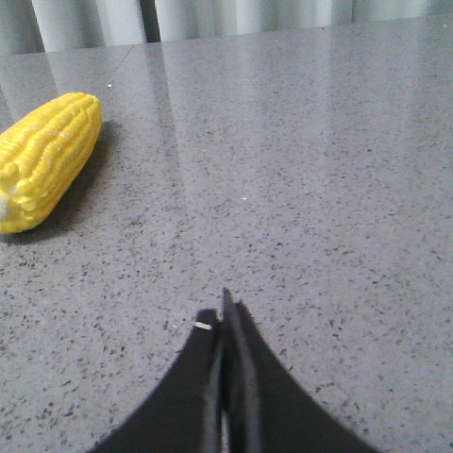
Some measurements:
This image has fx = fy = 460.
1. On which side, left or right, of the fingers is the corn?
left
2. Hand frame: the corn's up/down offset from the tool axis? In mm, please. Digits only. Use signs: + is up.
4
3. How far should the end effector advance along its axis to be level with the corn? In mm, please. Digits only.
141
